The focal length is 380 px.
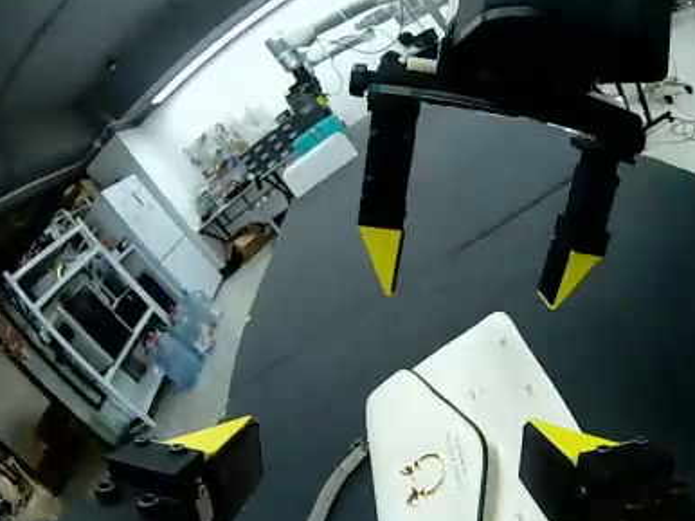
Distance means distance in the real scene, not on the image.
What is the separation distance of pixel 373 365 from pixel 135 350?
12.694ft

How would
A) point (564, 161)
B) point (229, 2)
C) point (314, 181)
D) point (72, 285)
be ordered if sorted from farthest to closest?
point (229, 2) > point (72, 285) > point (314, 181) > point (564, 161)

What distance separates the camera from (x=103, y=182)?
4.519m

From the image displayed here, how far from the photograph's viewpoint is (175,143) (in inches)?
197.78

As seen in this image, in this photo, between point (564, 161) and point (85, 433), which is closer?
point (564, 161)

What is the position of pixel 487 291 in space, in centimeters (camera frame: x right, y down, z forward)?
(14.8, 3.1, 38.6)

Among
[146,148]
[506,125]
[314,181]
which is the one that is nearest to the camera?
[506,125]

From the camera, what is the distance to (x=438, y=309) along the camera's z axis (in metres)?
0.416

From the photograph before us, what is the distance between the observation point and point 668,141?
59.78 inches

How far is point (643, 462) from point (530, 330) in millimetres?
270

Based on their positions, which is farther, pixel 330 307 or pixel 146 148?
pixel 146 148

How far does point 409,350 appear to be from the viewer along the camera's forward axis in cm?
39.0

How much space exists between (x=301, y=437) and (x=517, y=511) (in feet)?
0.936

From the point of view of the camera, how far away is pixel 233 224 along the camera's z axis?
16.788 feet

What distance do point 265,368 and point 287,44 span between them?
134.2 cm

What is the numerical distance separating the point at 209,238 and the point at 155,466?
17.748 feet

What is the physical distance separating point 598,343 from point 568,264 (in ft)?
0.386

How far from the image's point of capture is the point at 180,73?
4.537 metres

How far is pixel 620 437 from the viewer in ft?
0.590

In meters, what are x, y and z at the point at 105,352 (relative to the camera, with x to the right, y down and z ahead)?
(-2.267, 0.779, 2.942)

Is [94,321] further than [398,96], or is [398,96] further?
[94,321]

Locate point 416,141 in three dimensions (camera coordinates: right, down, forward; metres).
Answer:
(0.203, -0.363, 1.104)

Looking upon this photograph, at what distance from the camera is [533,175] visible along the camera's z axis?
512 mm
